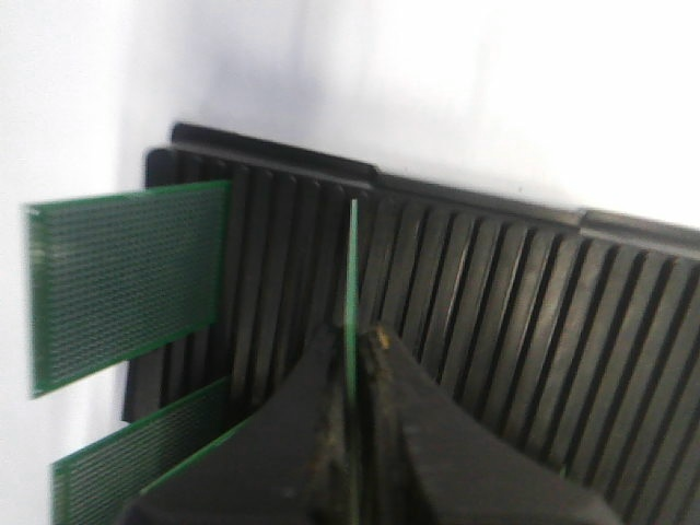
Behind the point at (318, 353), at a greater camera distance, sits the point at (500, 363), by 9 centimeters.
The z-distance from the camera to the point at (623, 321) is 19 centimeters.
In this image, the point at (672, 71) is behind the point at (397, 381) by roughly 11 centimeters.
The z-distance from the camera to the point at (313, 426) is 8 centimeters.
By my estimate, the point at (575, 347) is 20 centimeters from the camera.
Measured in 3D, the distance from the point at (318, 353) to the point at (672, 71) is 18 centimeters.
